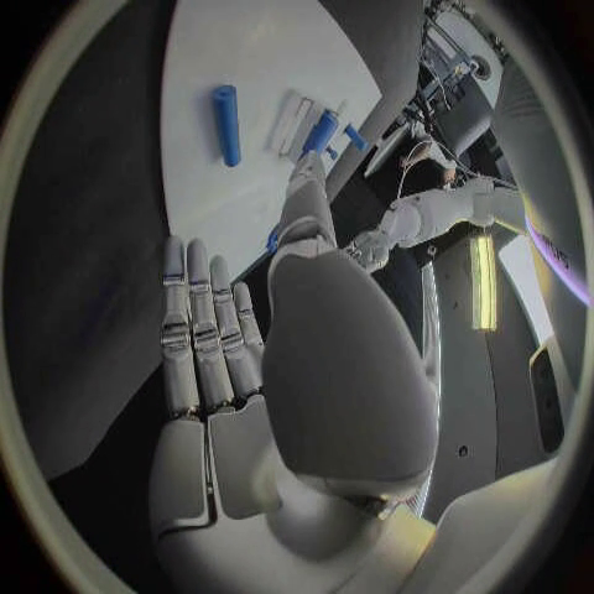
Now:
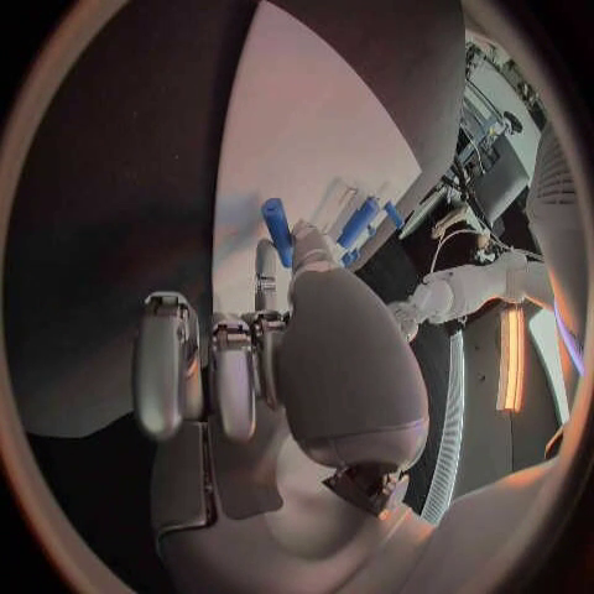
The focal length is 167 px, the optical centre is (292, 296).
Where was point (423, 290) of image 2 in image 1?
[391, 215]
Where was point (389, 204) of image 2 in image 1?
[350, 127]
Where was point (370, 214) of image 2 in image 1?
[330, 131]
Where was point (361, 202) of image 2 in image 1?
[319, 114]
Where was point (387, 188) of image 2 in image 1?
[347, 106]
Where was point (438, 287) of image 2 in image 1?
[406, 212]
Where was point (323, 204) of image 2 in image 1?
[280, 120]
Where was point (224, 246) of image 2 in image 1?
[178, 171]
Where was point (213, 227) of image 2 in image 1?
[164, 148]
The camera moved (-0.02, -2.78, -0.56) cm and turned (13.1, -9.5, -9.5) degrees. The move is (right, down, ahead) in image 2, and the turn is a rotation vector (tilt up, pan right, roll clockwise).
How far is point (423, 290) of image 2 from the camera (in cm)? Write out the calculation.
Same point in image 1: (391, 215)
Lens distortion: too large to triangulate
Depth ≈ 34.6 cm
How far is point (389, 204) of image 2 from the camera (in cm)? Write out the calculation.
Same point in image 1: (350, 127)
Lens distortion: too large to triangulate
Depth ≈ 23.9 cm
